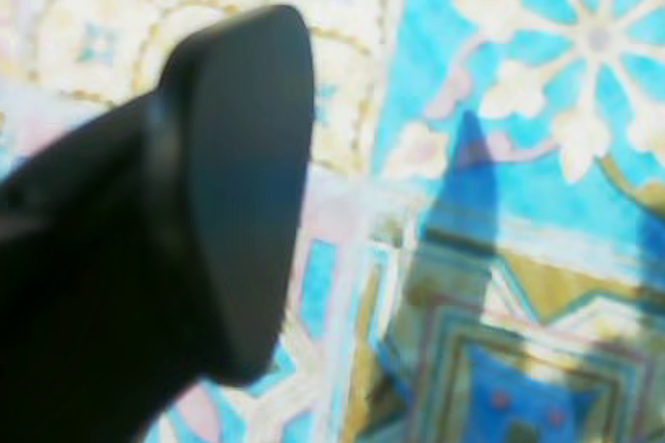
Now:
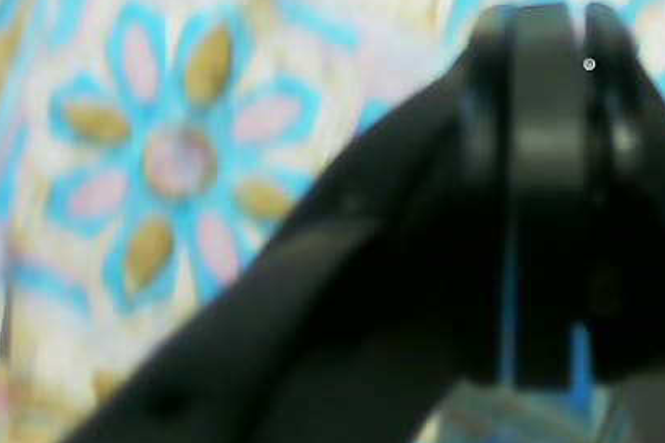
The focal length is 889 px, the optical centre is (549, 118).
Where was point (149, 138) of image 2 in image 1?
hidden
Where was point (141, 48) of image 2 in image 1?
hidden
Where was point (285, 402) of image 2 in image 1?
on the gripper
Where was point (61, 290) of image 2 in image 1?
out of view
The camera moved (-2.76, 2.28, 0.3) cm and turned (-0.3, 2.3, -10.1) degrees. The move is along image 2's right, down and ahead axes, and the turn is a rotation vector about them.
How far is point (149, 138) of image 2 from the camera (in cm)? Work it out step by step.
Match in image 1: hidden, so can't triangulate
Estimated depth ≈ 20.9 cm
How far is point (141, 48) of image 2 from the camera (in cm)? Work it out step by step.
Match in image 1: hidden, so can't triangulate
Estimated depth ≈ 21.0 cm
